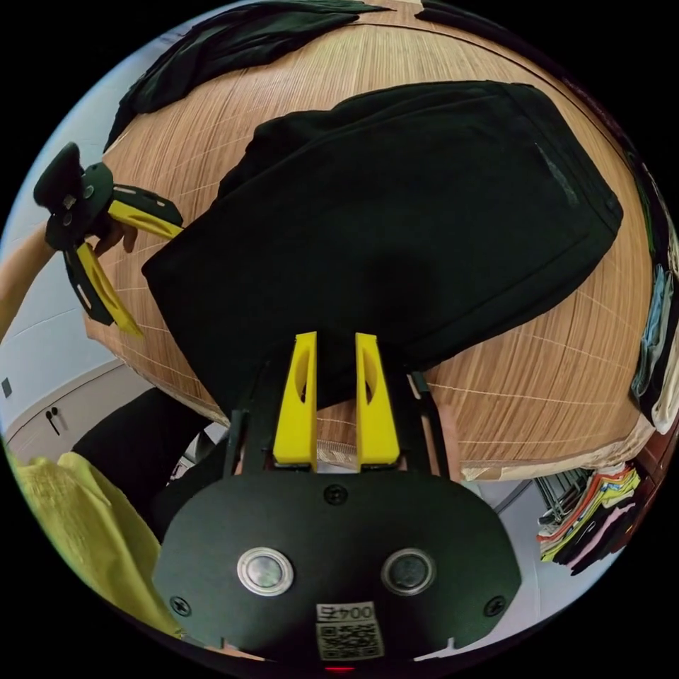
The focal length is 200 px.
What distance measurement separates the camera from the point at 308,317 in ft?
0.56

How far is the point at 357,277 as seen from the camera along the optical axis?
15.5 centimetres

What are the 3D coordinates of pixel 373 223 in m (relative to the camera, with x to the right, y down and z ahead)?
(0.026, -0.097, 0.139)

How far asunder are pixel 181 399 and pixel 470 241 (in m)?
0.48

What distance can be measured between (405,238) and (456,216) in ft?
0.17

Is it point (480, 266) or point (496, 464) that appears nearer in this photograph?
point (480, 266)

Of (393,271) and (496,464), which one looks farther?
(496,464)

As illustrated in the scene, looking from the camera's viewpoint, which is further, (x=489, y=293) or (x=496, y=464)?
(x=496, y=464)

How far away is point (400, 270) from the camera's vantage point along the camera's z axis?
147 mm

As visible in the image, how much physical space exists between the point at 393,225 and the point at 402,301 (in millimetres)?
62

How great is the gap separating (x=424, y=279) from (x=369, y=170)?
10.4 centimetres

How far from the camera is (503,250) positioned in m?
0.12

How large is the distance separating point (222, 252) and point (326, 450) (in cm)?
26.7

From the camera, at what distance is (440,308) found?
0.493 feet

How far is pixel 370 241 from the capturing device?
145 millimetres

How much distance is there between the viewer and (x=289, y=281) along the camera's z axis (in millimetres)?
165

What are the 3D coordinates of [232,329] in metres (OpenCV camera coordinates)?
(-0.113, -0.016, 0.186)

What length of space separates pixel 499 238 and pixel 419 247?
78 mm

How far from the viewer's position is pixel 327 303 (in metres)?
0.17

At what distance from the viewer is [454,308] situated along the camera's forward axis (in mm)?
148

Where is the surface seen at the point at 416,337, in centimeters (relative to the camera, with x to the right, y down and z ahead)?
(6.4, -0.6, 16.1)
